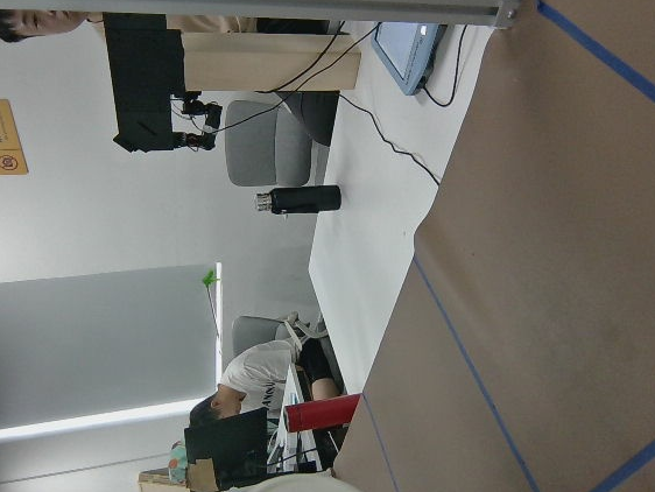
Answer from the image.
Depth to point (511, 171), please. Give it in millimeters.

Estimated at 587 millimeters.

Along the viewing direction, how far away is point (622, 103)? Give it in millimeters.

Its depth is about 442 millimeters.

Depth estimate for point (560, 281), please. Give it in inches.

21 inches.

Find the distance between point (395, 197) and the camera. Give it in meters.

It's about 1.12 meters away.

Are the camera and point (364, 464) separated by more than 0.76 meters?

yes

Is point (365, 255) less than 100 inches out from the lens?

yes

